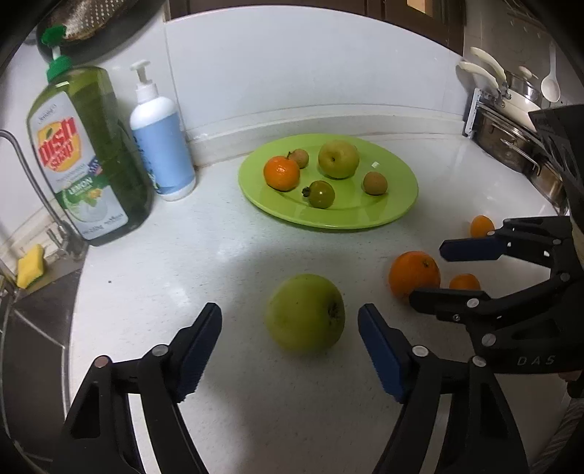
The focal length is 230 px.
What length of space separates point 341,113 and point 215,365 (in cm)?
40.8

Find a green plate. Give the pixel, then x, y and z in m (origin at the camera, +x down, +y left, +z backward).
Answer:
(394, 208), at (-0.040, -0.107, -0.208)

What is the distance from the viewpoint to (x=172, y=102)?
0.631ft

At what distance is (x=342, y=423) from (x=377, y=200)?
0.21 meters

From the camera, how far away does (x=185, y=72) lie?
21.4 cm

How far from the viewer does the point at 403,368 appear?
0.203 ft

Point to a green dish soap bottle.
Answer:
[89, 157]

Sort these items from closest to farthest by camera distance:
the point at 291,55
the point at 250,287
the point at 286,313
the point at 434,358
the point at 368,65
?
the point at 434,358 → the point at 286,313 → the point at 250,287 → the point at 291,55 → the point at 368,65

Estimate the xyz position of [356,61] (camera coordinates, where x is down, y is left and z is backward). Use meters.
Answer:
(-0.321, -0.115, -0.274)

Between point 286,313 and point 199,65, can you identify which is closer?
point 286,313

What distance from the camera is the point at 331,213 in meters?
0.21

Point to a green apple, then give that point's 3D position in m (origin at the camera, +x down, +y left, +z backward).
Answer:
[305, 314], at (0.035, -0.008, -0.112)

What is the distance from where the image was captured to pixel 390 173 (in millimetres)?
260

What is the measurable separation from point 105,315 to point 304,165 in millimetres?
288

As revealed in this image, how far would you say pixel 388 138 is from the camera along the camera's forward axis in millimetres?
376

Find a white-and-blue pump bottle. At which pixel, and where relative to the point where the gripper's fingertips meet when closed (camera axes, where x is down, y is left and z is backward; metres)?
[161, 142], offset (-0.151, 0.142, -0.070)

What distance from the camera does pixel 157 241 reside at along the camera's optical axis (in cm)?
21.6

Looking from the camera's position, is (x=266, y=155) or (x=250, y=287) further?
(x=266, y=155)

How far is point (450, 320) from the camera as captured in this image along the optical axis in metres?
0.10

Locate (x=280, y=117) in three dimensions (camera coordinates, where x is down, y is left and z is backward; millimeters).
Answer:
(-210, 14, -320)

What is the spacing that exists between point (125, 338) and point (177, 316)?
5.7 cm

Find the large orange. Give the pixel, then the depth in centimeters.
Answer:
[414,276], 13.7 centimeters
